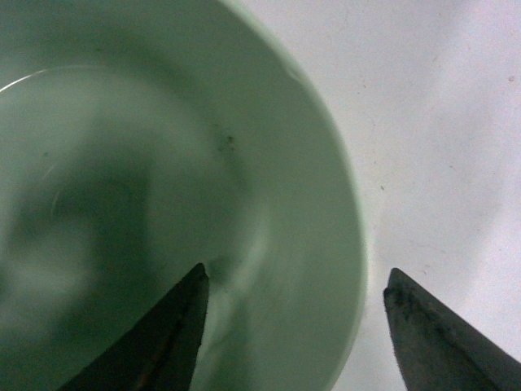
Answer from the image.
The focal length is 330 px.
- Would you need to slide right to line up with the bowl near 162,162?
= No
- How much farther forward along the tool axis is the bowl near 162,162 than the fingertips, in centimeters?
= 2.0
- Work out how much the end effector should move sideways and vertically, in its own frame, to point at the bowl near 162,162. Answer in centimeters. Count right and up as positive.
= (-4.3, 2.9)
